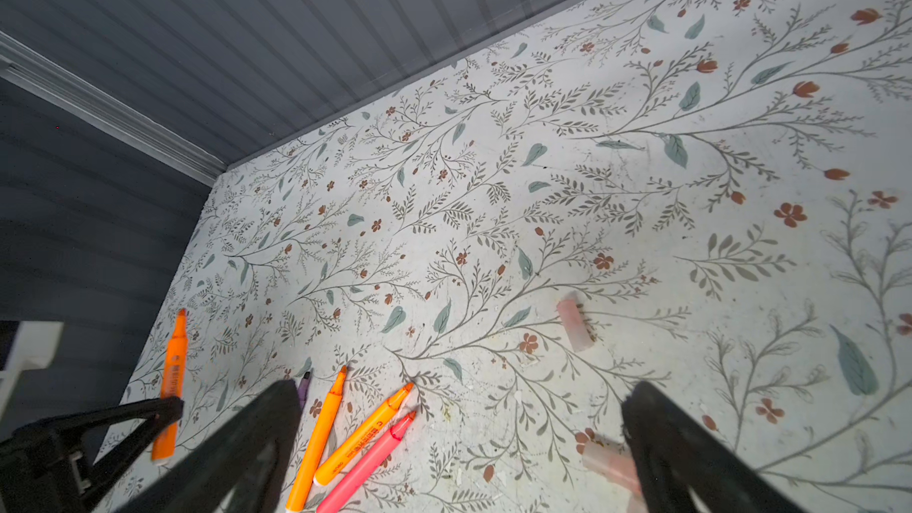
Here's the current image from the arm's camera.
Which direction, right or left, do you sweep the pink-red pen located at (388, 443) to get it farther from the gripper, as the camera sees it?

left

If a tool must reach the pen cap located at (615, 466) from the side not facing the pink-red pen located at (388, 443), is that left or right, from the camera's view?

right

If you read the photo like a line of English text, does the pen cap located at (615, 466) come before or after the middle?

after

